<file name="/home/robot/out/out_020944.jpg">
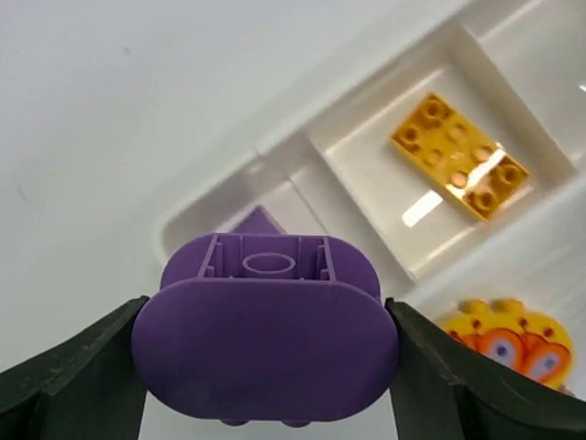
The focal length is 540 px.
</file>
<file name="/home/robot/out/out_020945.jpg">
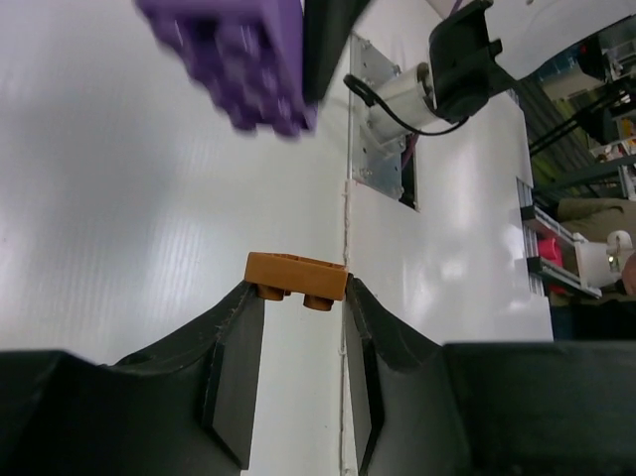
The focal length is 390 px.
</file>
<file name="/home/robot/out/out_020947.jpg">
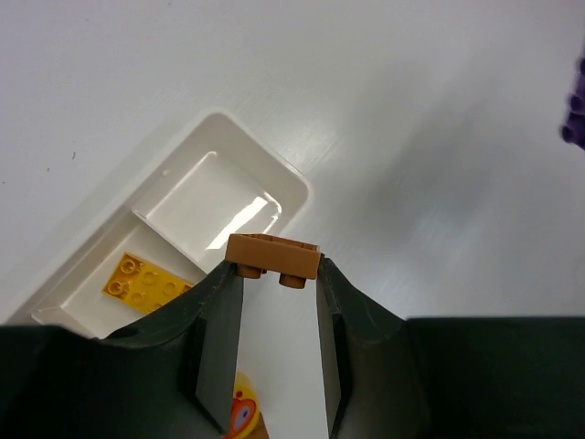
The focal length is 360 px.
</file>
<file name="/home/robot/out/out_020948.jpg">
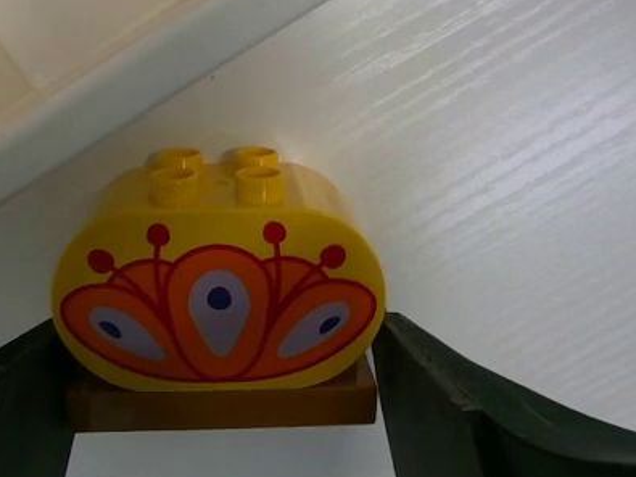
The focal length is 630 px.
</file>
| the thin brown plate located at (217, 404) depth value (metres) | 0.123 |
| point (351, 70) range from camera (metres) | 0.135 |
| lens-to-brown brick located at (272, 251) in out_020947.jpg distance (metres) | 0.119 |
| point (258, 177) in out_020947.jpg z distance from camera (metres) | 0.285 |
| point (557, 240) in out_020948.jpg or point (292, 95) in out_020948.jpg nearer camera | point (292, 95) in out_020948.jpg |
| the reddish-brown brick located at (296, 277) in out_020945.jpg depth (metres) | 0.121 |
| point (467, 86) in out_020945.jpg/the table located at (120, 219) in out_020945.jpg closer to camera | table located at (120, 219) in out_020945.jpg |
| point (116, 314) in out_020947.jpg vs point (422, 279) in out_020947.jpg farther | point (422, 279) in out_020947.jpg |
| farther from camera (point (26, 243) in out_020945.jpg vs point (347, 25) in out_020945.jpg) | point (26, 243) in out_020945.jpg |
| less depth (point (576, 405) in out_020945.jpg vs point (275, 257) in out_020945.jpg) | point (576, 405) in out_020945.jpg |
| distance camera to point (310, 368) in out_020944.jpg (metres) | 0.122 |
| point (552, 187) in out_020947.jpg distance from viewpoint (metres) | 0.358 |
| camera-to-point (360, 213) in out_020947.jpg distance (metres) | 0.311 |
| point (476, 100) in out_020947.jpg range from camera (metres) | 0.351 |
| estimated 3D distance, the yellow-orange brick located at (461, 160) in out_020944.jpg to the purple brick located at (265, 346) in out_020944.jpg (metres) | 0.171 |
